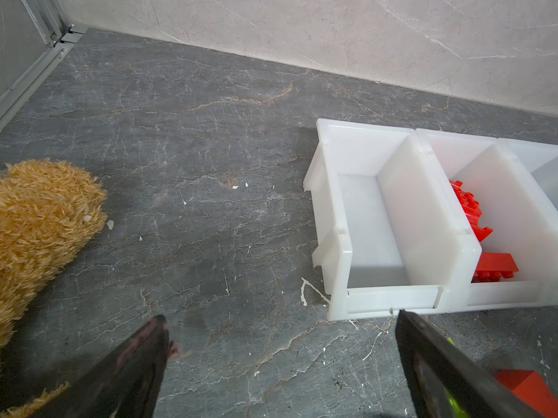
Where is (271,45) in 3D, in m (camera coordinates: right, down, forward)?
(-0.013, -0.283, 0.424)

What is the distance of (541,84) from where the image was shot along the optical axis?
0.46m

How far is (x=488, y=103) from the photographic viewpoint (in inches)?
19.42

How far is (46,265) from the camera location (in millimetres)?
172

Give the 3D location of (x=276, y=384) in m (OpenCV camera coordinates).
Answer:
(-0.002, 0.137, 0.201)

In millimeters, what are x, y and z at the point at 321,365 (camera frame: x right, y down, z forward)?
(38, 130, 212)

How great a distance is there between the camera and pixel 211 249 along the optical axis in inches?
9.65

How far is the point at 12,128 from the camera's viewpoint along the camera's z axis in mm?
276

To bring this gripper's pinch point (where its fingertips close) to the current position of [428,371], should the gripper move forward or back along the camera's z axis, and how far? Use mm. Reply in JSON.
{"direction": "back", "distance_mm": 21}

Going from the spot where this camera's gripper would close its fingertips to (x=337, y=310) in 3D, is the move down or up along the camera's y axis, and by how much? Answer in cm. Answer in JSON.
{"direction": "down", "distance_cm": 3.4}

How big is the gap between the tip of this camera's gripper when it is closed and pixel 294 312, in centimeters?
14.0

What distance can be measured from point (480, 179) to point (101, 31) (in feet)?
2.00

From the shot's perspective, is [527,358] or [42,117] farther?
[42,117]

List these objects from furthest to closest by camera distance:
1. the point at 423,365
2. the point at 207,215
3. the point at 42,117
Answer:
the point at 42,117
the point at 207,215
the point at 423,365

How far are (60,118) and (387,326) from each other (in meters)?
0.44

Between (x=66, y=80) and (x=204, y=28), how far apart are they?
0.740ft

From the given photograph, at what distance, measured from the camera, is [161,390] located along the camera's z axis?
0.616ft

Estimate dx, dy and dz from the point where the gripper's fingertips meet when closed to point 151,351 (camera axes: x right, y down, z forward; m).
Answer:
(-0.048, 0.001, -0.010)

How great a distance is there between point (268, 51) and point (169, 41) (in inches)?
6.73

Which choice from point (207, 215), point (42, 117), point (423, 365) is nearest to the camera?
point (423, 365)

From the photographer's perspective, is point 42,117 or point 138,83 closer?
point 42,117

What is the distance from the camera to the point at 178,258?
0.24 metres

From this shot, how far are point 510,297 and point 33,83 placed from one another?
0.61 meters

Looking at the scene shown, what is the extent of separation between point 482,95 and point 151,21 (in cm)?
66.6

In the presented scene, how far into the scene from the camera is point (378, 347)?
226mm

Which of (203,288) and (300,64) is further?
(300,64)

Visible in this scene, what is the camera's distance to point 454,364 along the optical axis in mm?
62
